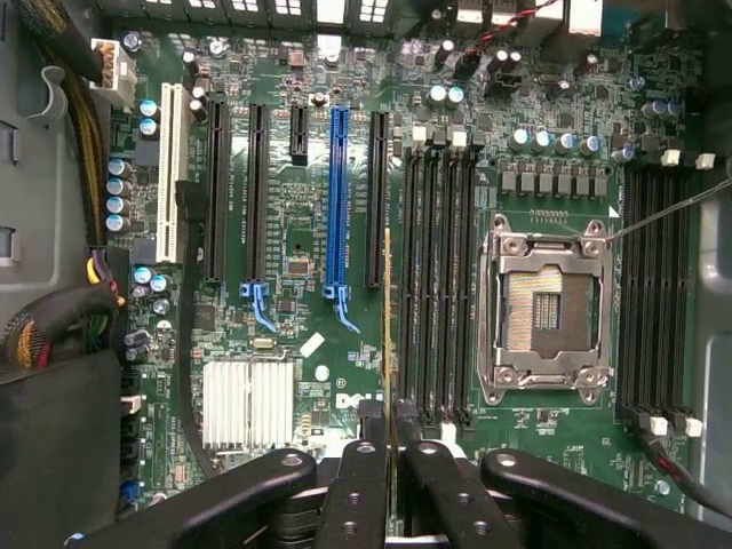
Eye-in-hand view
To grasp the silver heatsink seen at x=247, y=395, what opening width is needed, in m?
0.044 m

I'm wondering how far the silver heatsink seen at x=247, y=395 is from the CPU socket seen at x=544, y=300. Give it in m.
0.165 m

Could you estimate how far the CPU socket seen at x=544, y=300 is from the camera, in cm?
24.5 cm

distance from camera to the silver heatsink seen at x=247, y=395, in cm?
22.6 cm

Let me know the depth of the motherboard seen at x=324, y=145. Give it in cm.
23.5 cm

